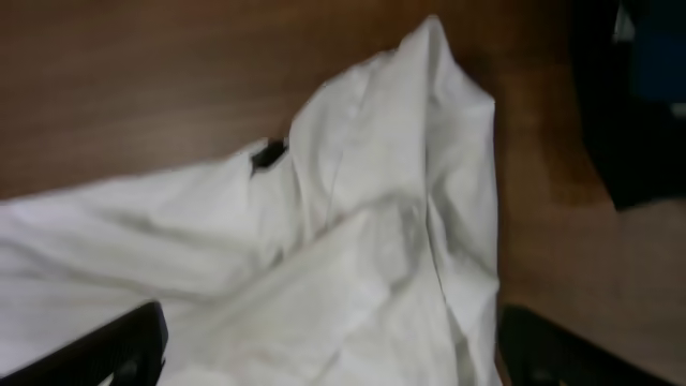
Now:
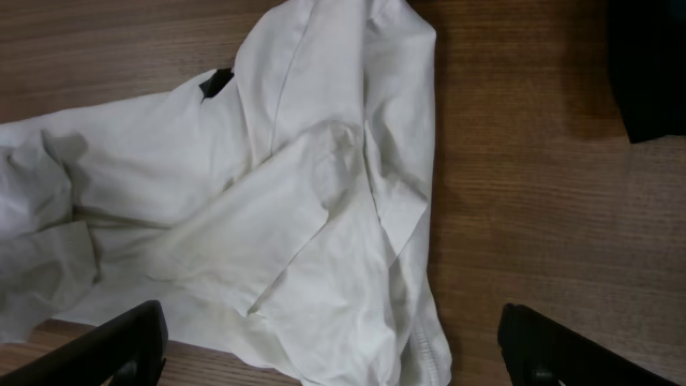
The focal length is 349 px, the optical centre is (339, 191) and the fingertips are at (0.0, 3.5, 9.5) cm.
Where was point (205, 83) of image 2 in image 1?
[256, 155]
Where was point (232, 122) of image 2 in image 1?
[284, 194]
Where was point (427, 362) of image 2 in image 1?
out of view
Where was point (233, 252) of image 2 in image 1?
[281, 331]
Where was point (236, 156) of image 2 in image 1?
[287, 227]
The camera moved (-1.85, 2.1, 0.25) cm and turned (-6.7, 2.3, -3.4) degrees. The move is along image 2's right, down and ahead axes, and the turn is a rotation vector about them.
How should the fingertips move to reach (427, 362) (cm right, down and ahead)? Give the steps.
In image 1: out of view, so can't triangulate
Depth by eye ≈ 23.9 cm
Right of the camera = (x - centre x) · depth / focal length = (427 - 339) · 23.9 / 349 = 6.0 cm
Down from the camera = (y - centre y) · depth / focal length = (362 - 191) · 23.9 / 349 = 11.7 cm
From the fingertips = (right, down, depth) - fingertips = (6.0, 11.7, 23.9) - (0.0, 3.5, 9.5) = (6.0, 8.2, 14.4) cm
Would the fingertips close on that exact spot? no
